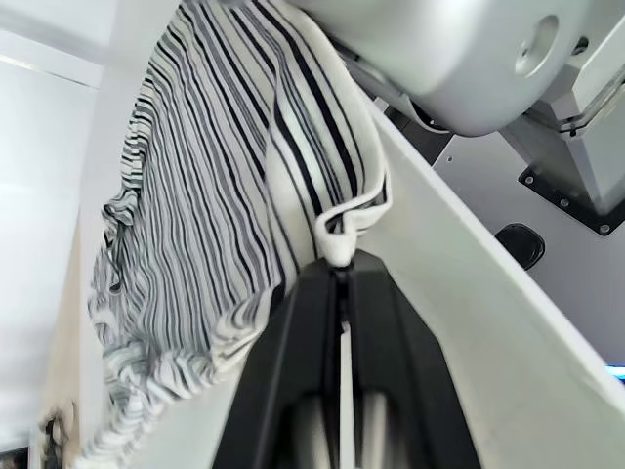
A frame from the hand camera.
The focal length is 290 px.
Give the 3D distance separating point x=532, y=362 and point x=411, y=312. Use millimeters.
41
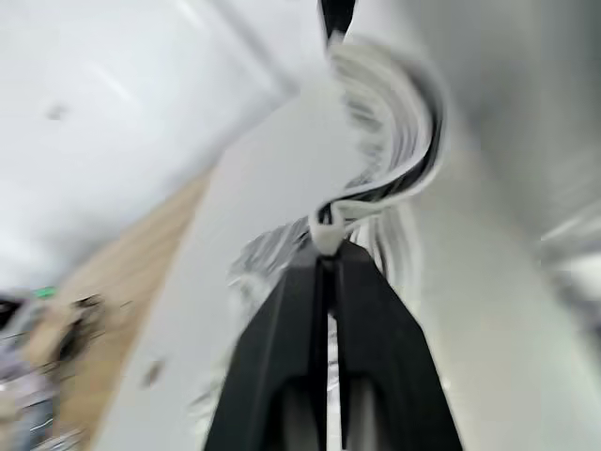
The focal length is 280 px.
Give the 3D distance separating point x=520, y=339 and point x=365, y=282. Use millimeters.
190
